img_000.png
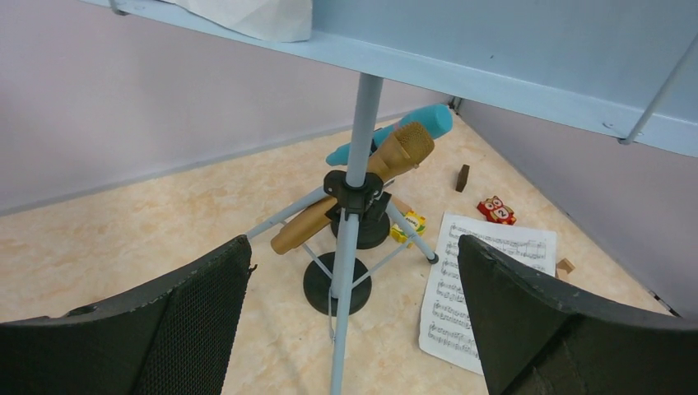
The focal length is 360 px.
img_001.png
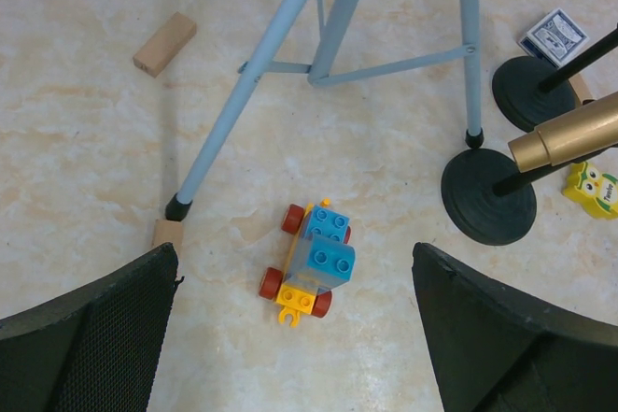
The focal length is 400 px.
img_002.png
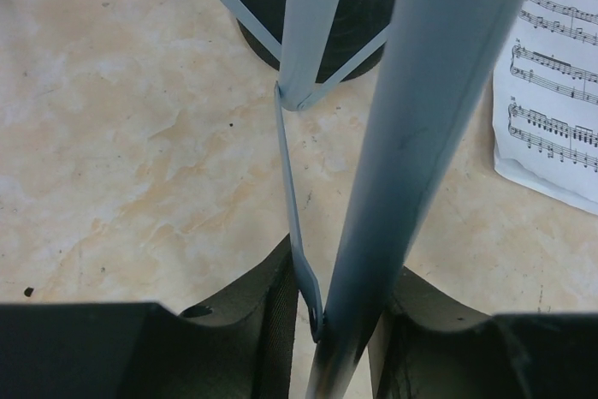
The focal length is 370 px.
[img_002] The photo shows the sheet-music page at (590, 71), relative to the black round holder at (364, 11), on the right.
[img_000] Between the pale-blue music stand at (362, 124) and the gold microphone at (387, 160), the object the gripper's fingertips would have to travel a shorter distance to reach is the pale-blue music stand.
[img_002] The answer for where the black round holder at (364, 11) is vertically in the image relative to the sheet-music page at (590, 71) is up.
